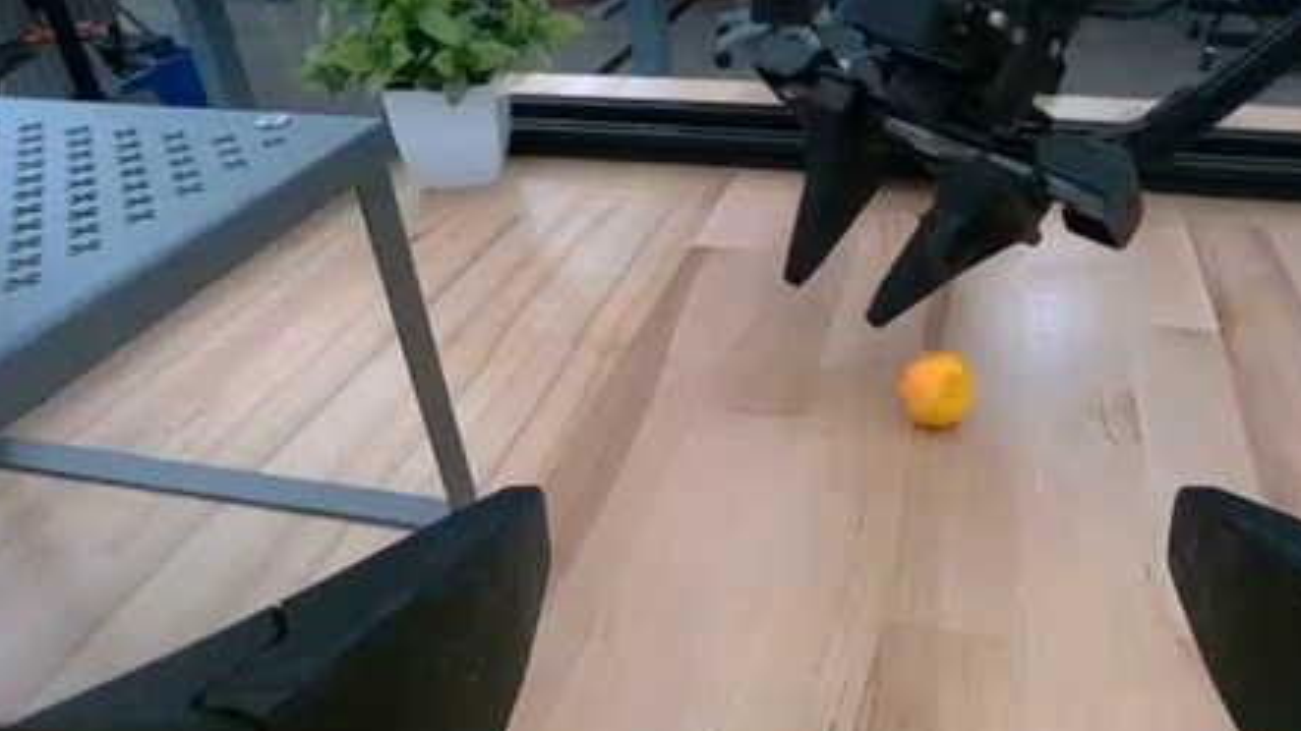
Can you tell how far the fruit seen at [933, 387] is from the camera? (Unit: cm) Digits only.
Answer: 39.2
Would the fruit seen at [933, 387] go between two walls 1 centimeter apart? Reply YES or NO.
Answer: NO
